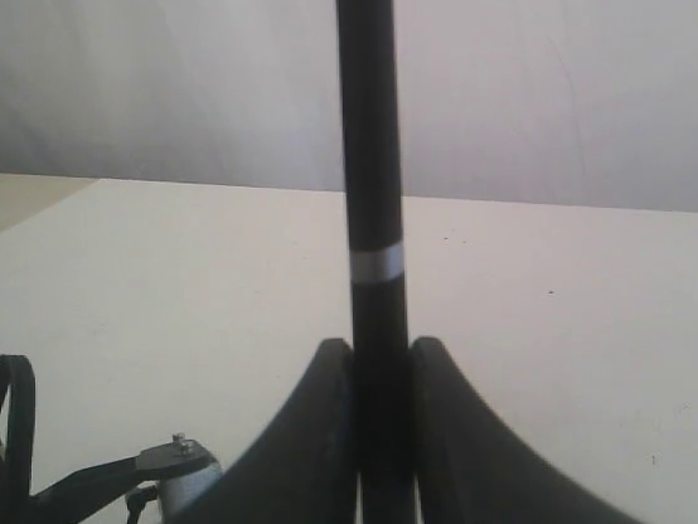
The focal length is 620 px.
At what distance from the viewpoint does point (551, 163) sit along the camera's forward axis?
0.675m

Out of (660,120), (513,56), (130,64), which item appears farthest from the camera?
(130,64)

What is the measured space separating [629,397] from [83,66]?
42.38 inches

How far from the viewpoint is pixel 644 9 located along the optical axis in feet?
1.765

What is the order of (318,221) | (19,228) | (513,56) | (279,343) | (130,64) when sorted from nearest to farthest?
(279,343) → (513,56) → (318,221) → (19,228) → (130,64)

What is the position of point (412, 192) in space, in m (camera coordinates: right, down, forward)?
(0.084, -0.093, 0.817)

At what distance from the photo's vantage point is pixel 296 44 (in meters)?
0.801

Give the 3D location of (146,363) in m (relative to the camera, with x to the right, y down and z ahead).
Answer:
(-0.170, 0.085, 0.537)

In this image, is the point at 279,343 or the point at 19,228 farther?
the point at 19,228

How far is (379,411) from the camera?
4.04 inches

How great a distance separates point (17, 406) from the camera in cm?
19.7

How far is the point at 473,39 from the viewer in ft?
2.136

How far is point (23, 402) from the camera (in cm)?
19.7

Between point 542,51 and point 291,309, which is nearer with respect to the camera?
point 291,309

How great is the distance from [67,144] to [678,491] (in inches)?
50.86

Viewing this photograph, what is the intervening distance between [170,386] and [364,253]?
0.438 metres

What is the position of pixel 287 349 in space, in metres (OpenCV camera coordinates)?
(-0.049, 0.069, 0.503)

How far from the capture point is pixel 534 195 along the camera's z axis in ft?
2.330

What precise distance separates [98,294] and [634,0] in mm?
601

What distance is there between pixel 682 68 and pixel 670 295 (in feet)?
0.755

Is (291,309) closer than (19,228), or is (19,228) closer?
(291,309)

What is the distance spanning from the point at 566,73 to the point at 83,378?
53.1cm

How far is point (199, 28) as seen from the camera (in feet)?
2.933
